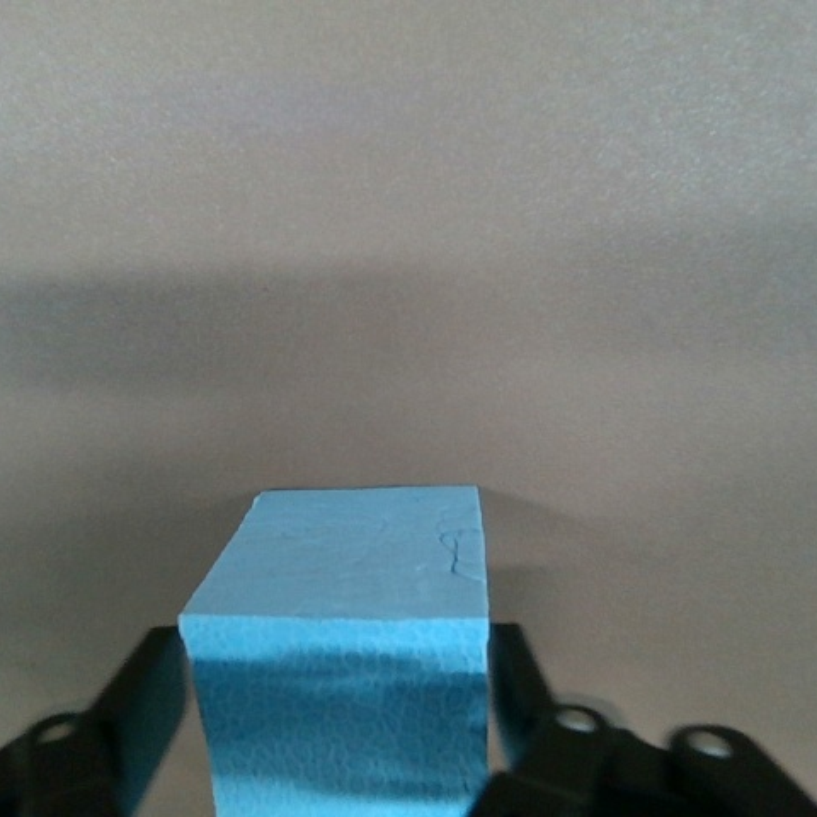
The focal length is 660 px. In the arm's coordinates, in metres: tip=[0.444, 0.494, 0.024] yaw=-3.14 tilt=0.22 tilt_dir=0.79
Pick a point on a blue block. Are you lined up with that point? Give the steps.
Blue block: at (336, 625)
Going straight down, the gripper lands at: (337, 650)
Error right in the picture: about 0.007 m
Error up in the picture: about 0.027 m
Picture right, in the arm's axes = (cos(yaw), sin(yaw)) = (cos(-3.14), sin(-3.14)) = (-1.000, -0.002)
Picture up, in the arm's axes = (-sin(yaw), cos(yaw)) = (0.002, -1.000)
Move = error right * picture right + error up * picture up = 0.007 * (-1.000, -0.002) + 0.027 * (0.002, -1.000) = (-0.007, -0.027) m
Goal = tip + move = (0.444, 0.494) + (-0.007, -0.027) = (0.437, 0.467) m
Distance to move = sqrt((-0.007)^2 + (-0.027)^2) = 0.028 m
Lined up (within 0.02 m)? 0.028 >= 0.02, so no
